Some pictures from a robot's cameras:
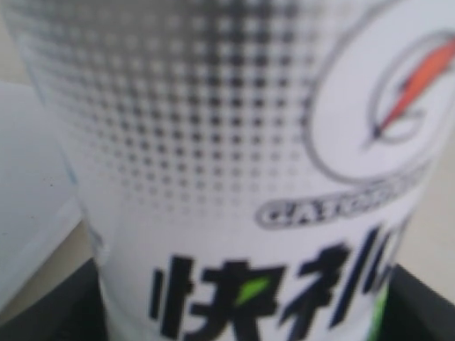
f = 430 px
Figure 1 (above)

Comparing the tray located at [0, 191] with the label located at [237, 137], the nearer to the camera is the label.
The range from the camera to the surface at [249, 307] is 68mm.
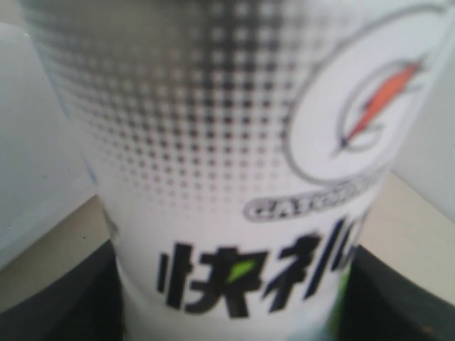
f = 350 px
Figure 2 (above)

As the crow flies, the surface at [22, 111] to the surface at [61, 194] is 84mm.
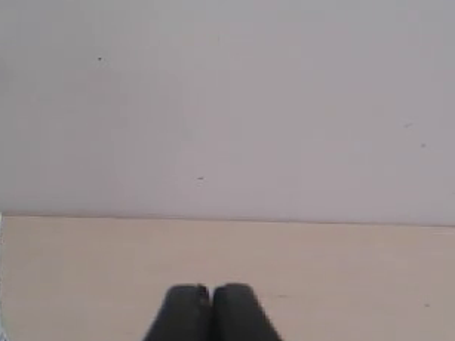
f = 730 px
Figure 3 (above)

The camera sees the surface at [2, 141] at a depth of 755mm.
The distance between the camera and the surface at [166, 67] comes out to 706mm.
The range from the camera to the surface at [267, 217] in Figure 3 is 759mm.
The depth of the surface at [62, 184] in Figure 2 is 197mm.
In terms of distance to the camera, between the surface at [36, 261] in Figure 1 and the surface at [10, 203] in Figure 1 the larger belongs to the surface at [10, 203] in Figure 1.
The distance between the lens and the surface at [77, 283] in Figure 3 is 637mm.
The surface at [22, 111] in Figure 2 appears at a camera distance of 238mm.
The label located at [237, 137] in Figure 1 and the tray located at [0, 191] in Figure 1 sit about 219mm from each other.
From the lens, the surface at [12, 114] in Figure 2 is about 232mm away.
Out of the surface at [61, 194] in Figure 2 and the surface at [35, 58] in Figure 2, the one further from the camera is the surface at [35, 58] in Figure 2.
